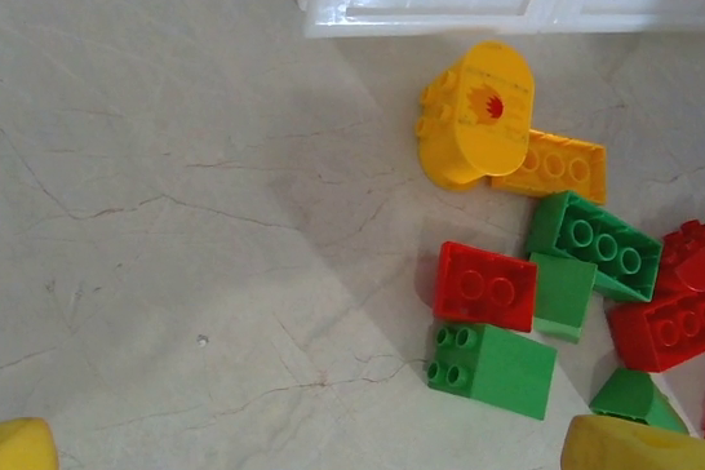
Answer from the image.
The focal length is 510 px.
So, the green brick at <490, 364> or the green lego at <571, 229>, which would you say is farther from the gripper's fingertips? The green lego
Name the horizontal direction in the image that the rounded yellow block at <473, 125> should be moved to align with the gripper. Left
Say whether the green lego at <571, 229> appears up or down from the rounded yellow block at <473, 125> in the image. Down
